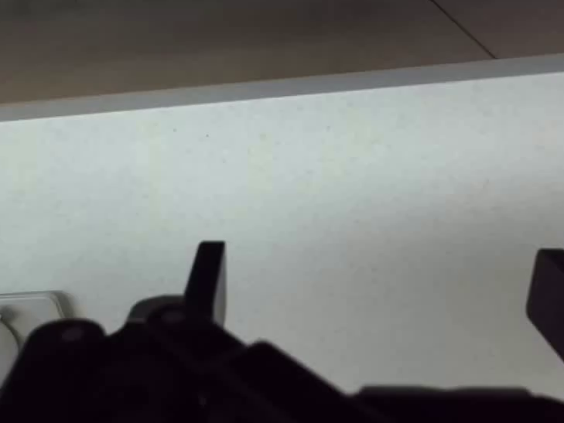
<question>camera to the spot at (381, 83) distance pls</question>
<answer>The camera is 390 millimetres from the spot at (381, 83).</answer>
<question>How far into the scene is the spot at (328, 148), counting from the camera?</question>
<answer>It's roughly 409 millimetres from the lens.</answer>
<question>How far are the spot at (183, 179) and the spot at (230, 125) from each other?</question>
<answer>The distance is about 57 millimetres.</answer>
<question>Which has more distance from the camera: the spot at (84, 353) or the spot at (183, 179)?</question>
<answer>The spot at (183, 179) sits farther back.</answer>
<question>Give me the range from the camera to the spot at (197, 227).</question>
<answer>448 millimetres or so.</answer>
<question>Need depth of the spot at (25, 393) from the camera.</question>
<answer>I'd say 92 millimetres.</answer>
<question>Could you estimate how far the spot at (230, 125) is from the camera?</question>
<answer>Around 405 millimetres.</answer>
